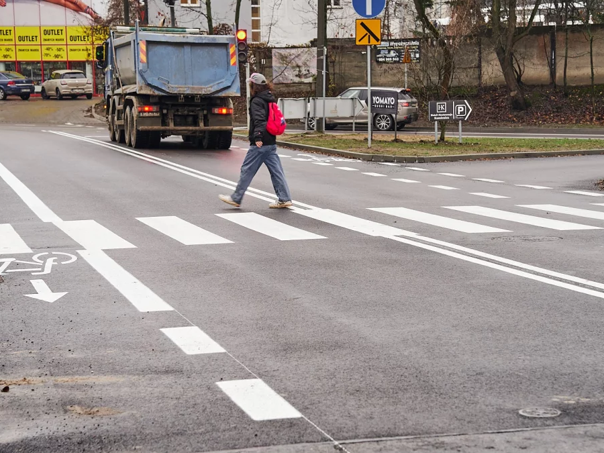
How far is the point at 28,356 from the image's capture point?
622cm

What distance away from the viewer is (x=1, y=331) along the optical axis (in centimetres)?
688

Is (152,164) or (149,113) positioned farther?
(149,113)

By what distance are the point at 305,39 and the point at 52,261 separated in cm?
4949

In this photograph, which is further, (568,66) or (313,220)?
(568,66)

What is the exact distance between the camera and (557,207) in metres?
14.1

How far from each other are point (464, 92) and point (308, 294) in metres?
35.4

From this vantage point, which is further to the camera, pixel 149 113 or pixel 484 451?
pixel 149 113

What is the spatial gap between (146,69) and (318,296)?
17895 millimetres

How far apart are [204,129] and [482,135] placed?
9.66m

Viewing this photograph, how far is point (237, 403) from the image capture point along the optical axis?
5.23 metres

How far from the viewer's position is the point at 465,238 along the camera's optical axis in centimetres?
1106

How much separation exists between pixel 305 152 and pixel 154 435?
21573 mm

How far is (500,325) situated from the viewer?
22.7ft

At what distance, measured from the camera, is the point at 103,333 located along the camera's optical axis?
682 centimetres

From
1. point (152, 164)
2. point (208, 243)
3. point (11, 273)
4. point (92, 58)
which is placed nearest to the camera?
point (11, 273)

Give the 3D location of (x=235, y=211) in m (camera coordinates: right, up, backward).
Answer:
(-0.89, 0.20, -13.72)

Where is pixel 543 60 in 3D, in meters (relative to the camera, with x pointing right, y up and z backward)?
(9.81, 6.75, -41.35)

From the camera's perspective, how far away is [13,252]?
33.6ft

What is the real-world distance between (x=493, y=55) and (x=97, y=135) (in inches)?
704

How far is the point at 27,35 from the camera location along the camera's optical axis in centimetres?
5995

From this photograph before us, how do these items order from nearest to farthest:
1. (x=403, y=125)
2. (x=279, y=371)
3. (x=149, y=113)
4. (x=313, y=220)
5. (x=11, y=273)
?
(x=279, y=371) < (x=11, y=273) < (x=313, y=220) < (x=149, y=113) < (x=403, y=125)

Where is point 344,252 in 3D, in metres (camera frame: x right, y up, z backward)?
(0.43, -0.26, -10.22)
